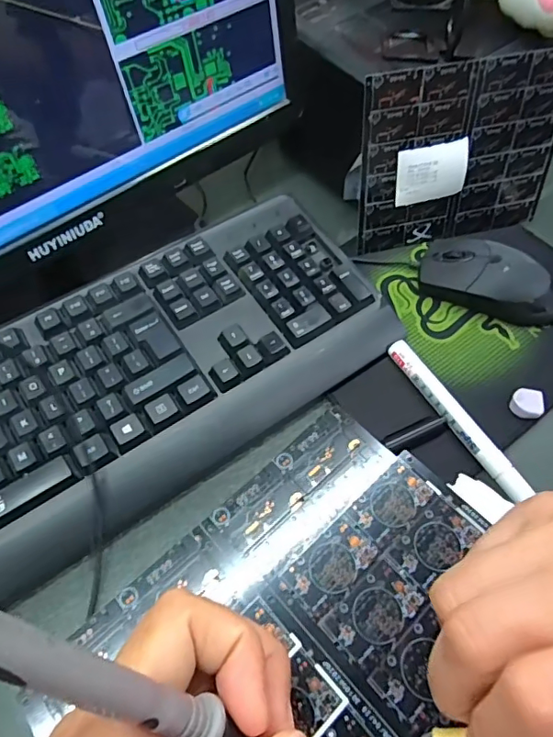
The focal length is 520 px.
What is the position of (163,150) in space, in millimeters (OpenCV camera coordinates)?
(-80, -156, 368)

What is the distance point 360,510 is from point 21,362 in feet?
0.804

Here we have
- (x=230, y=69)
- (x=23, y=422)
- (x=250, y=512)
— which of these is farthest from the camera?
(x=230, y=69)

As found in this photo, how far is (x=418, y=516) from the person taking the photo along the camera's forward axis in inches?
8.69

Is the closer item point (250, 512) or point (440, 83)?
point (250, 512)

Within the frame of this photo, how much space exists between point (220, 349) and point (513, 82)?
285mm

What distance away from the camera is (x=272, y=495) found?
0.761ft

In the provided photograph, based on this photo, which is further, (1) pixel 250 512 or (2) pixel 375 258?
(2) pixel 375 258

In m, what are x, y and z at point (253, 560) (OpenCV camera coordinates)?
(-0.010, 0.079, 0.217)

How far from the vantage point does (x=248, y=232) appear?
403 millimetres

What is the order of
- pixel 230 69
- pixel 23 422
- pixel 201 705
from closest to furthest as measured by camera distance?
pixel 201 705, pixel 23 422, pixel 230 69

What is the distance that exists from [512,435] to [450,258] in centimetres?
14.6

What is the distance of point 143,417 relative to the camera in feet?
1.098

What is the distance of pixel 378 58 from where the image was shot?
0.375 meters

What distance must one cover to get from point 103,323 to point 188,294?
2.44 inches

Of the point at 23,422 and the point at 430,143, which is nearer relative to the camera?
the point at 23,422

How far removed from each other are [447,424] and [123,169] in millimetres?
282

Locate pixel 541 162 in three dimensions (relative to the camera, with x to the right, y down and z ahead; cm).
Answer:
(21.9, -17.0, 41.8)

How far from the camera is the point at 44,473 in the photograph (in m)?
0.316

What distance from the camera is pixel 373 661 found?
19.4cm

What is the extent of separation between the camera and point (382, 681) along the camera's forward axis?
0.190 meters

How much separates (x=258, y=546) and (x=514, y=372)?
253mm

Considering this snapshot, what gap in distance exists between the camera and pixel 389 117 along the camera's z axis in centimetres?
36.2
